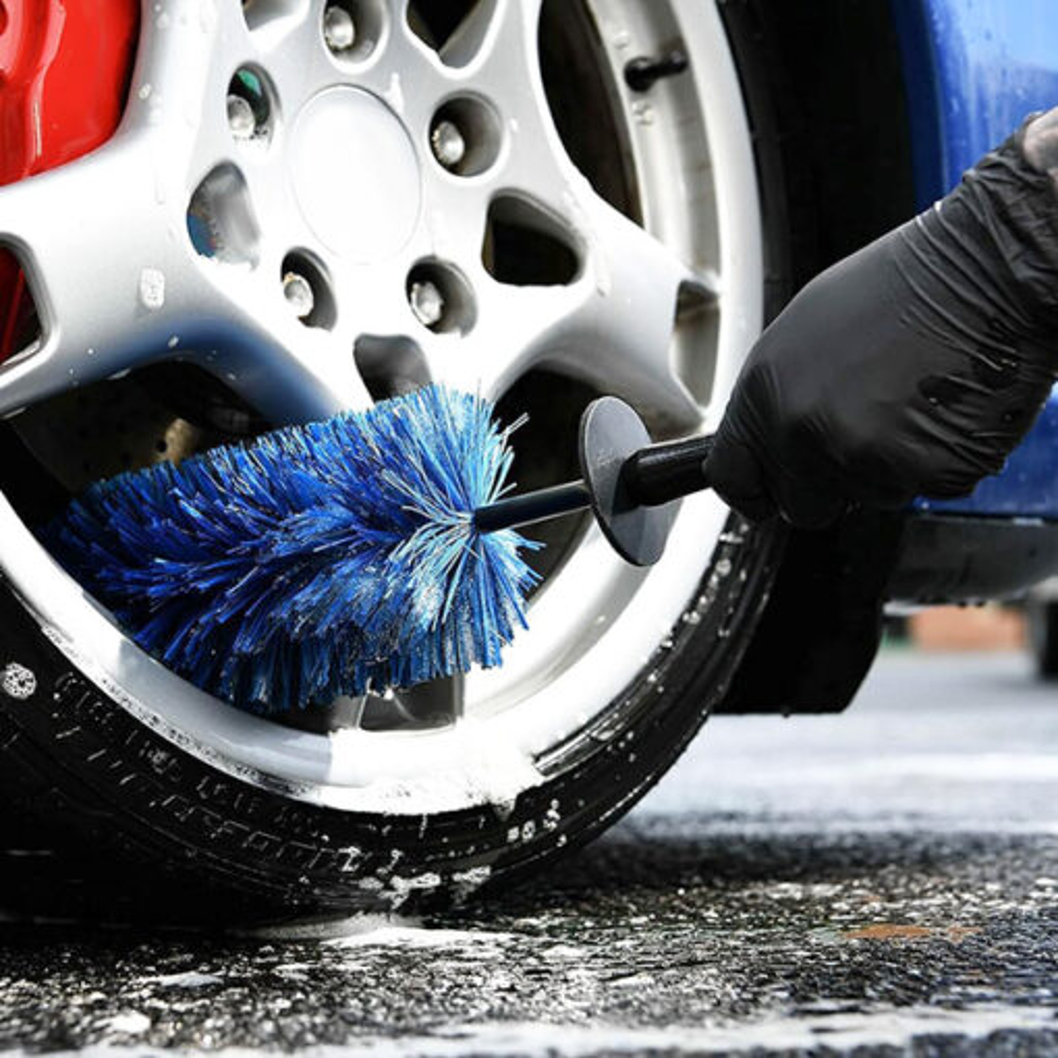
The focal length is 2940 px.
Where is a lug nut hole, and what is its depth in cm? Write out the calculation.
Location: (465, 135)
Edge pixels: (465, 96), (467, 175)
Apparent size = sqrt((467 - 465)**2 + (175 - 96)**2) = 79 px
Actual size ~ 3.6 cm
Depth = focal length * actual size / apparent size = 2940 * 3.6 / 79 = 134.0 cm
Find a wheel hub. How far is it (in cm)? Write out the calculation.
Location: (355, 175)
Edge pixels: (332, 88), (378, 258)
Apparent size = sqrt((378 - 332)**2 + (258 - 88)**2) = 176 px
Actual size ~ 7.7 cm
Depth = focal length * actual size / apparent size = 2940 * 7.7 / 176 = 128.6 cm
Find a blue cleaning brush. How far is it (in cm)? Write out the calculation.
Location: (353, 548)
Edge pixels: (92, 592), (702, 480)
Apparent size = sqrt((702 - 92)**2 + (592 - 480)**2) = 620 px
Actual size ~ 26.4 cm
Depth = focal length * actual size / apparent size = 2940 * 26.4 / 620 = 125.2 cm
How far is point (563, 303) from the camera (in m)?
1.35
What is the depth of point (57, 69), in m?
1.19
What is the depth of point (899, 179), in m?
1.41
